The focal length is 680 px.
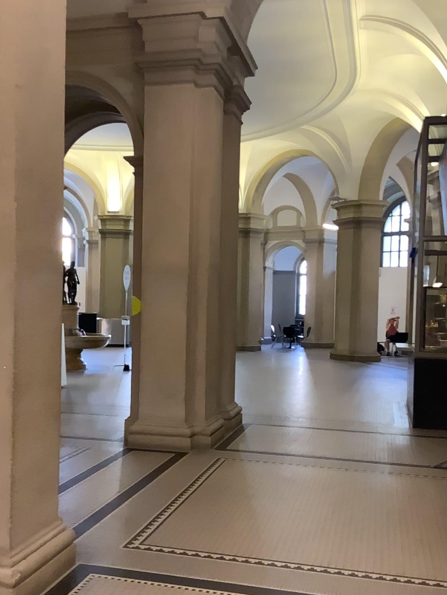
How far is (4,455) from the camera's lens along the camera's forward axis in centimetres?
343

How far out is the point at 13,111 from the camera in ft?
11.5

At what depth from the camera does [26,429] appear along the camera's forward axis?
142 inches

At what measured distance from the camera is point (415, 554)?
4244 millimetres

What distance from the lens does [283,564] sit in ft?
13.3

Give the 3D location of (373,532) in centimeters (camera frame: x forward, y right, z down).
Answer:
(462, 102, 159)

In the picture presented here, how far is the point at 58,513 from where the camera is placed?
4.70 m

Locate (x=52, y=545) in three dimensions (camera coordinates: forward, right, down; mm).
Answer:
(3792, -965, 1400)

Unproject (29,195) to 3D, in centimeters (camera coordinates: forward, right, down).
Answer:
(357, -102, -54)

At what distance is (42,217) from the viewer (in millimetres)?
3656

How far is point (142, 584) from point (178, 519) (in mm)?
1036

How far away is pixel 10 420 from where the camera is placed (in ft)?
11.4

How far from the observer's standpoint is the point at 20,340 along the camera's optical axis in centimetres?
353
